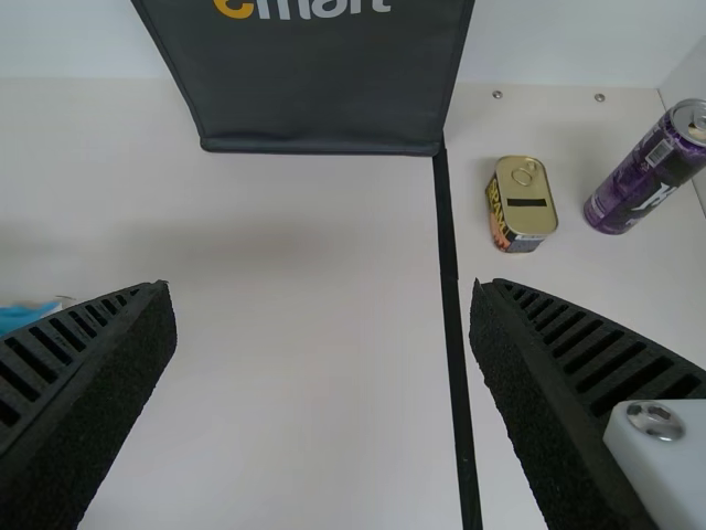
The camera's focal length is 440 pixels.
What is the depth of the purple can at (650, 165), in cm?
40.2
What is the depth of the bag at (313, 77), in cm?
45.9
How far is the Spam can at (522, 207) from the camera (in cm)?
50.4
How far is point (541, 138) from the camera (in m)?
0.563
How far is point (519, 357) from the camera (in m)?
0.085
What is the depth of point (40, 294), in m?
0.463
